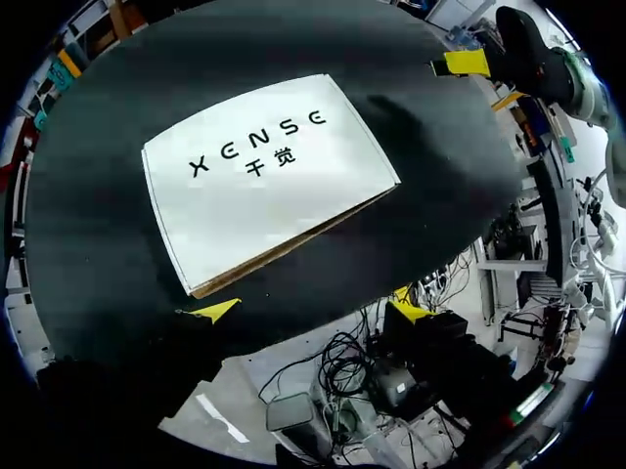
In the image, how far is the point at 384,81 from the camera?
23.6 cm

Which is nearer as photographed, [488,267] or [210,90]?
[210,90]

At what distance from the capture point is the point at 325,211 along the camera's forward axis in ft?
0.515

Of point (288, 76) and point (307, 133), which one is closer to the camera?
point (307, 133)

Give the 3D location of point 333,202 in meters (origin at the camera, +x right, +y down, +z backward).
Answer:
(0.014, -0.021, -0.159)

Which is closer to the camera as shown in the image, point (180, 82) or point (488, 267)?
point (180, 82)

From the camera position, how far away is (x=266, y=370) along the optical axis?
30.10 inches

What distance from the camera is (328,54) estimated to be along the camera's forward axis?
22.4 cm

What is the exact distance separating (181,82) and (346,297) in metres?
0.339

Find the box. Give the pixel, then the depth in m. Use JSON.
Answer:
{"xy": [269, 187], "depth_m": 0.152}

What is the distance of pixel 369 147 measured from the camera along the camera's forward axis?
6.74 inches

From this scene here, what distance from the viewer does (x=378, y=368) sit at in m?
0.798

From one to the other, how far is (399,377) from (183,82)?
112.1 cm

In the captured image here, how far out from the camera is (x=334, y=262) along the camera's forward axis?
19.6 cm

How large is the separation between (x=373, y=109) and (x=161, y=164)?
0.800ft

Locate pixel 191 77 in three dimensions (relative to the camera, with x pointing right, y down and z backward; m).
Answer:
(-0.166, -0.205, -0.183)

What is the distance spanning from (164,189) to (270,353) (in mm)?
871

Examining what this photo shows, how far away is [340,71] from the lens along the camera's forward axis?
0.223m
